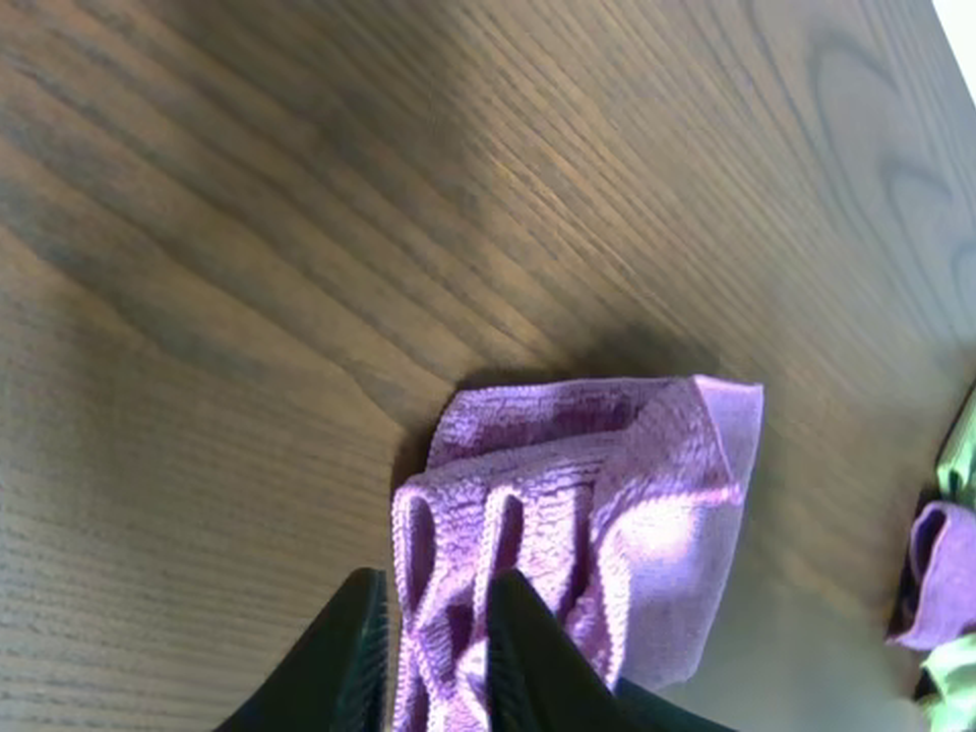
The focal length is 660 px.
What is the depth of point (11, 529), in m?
0.145
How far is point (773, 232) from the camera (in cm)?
31.1
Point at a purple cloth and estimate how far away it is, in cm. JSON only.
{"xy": [944, 602], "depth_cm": 45.9}
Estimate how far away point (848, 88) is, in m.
0.334
